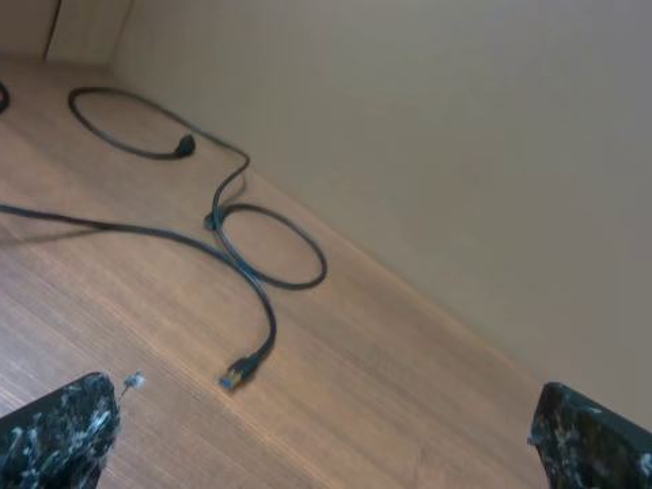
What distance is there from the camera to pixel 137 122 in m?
0.582

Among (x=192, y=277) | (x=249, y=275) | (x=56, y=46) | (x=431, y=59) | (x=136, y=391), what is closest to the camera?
(x=136, y=391)

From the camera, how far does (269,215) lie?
0.577 m

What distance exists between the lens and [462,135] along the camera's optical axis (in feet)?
1.856

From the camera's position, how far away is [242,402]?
0.320 metres

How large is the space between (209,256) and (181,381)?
156 mm

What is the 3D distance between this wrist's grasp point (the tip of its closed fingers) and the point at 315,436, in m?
0.260

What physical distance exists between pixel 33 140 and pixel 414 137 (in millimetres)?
435

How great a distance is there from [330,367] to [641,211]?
428 millimetres

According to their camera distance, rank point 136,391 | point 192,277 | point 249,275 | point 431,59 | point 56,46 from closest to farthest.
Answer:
point 136,391 → point 192,277 → point 249,275 → point 431,59 → point 56,46

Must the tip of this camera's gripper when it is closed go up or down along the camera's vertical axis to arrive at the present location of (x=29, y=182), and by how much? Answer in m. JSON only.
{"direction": "up", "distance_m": 0.087}

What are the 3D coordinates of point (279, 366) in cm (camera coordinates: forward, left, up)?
(36.9, 3.9, -10.2)

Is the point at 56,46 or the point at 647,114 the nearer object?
the point at 647,114

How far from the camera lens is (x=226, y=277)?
0.424 meters

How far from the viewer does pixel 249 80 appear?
63.1 cm

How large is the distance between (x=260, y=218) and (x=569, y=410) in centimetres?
49.6

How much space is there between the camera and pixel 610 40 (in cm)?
48.5

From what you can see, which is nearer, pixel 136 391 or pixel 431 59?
pixel 136 391

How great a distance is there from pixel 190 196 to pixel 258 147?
0.598 feet

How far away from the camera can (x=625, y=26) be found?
0.476 m

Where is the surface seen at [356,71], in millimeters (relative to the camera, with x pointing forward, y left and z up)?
(582, -40, 229)

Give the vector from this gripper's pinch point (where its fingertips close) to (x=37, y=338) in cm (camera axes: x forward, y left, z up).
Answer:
(17.9, 18.0, -2.5)

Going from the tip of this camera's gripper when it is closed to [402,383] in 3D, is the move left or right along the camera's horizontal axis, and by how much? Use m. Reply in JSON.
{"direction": "right", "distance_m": 0.077}

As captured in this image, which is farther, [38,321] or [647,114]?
[647,114]

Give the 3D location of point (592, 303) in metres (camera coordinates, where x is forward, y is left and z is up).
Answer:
(0.578, -0.356, -0.079)

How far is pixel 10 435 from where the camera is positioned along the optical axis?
6.5cm

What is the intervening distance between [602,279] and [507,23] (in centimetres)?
34.3
